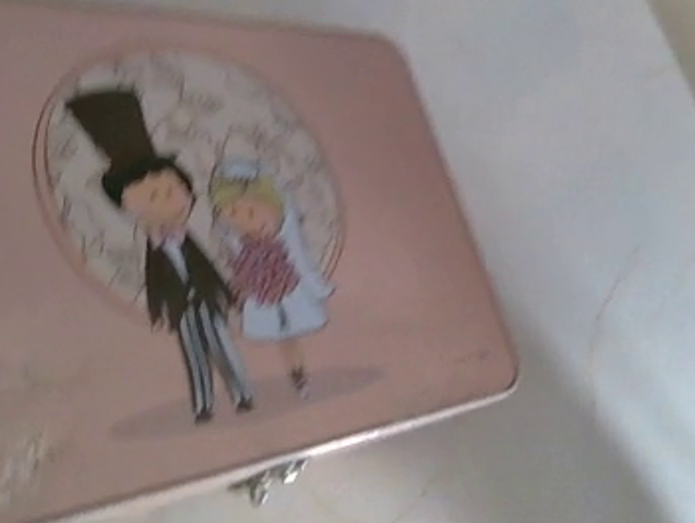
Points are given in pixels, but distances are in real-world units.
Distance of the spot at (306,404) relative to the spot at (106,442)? 7 cm
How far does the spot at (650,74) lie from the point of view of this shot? 69 cm
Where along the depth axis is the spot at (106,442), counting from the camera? 23 cm
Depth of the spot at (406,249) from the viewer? 33 cm
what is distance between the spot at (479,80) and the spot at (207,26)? 28 cm
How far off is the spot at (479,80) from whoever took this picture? 55 cm
